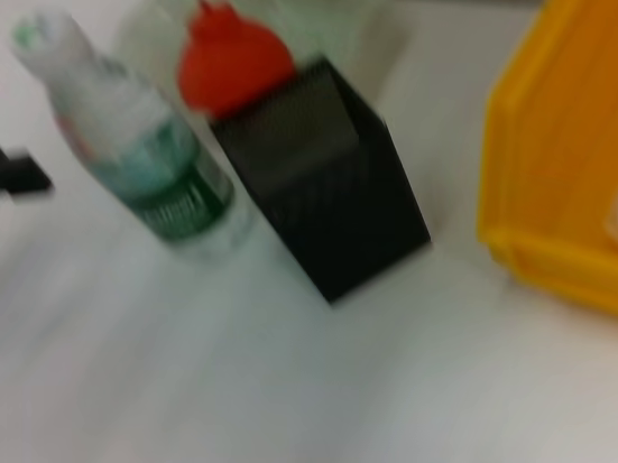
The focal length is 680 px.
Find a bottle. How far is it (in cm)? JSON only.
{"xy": [136, 140], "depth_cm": 35.6}
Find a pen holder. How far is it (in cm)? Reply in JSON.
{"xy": [326, 195], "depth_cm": 32.6}
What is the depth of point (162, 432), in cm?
38.1
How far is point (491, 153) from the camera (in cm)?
29.7
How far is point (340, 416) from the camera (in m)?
0.354
